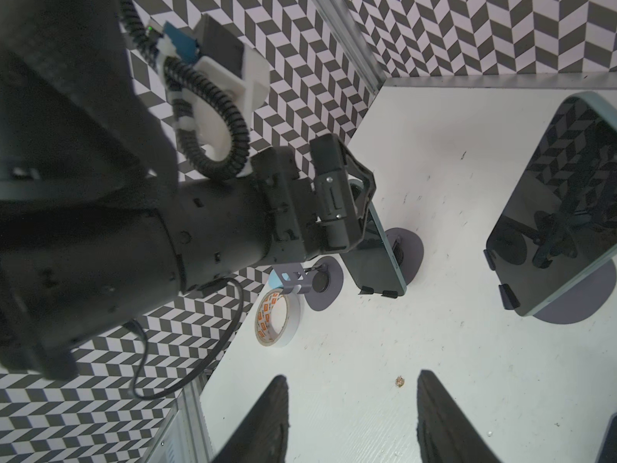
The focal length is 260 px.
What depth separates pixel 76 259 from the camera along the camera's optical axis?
109 millimetres

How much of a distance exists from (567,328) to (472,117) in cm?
27.4

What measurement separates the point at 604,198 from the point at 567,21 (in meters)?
0.28

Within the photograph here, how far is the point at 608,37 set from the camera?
0.765ft

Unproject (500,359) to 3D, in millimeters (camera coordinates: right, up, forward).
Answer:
(186, -117, 221)

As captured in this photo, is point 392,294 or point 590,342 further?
point 392,294

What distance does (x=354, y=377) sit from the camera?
1.068 feet

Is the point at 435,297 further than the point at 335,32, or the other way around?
the point at 335,32

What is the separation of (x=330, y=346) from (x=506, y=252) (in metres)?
0.26

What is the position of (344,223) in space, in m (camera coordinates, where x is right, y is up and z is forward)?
(0.024, 0.004, 0.159)

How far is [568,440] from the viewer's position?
170 mm

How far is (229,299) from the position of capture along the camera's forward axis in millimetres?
595

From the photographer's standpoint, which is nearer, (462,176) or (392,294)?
(392,294)

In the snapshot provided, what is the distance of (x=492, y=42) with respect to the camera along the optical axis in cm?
32.6

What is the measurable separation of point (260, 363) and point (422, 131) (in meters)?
0.46

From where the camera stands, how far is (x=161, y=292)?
133 millimetres

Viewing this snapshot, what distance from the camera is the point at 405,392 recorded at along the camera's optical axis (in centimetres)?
27.3
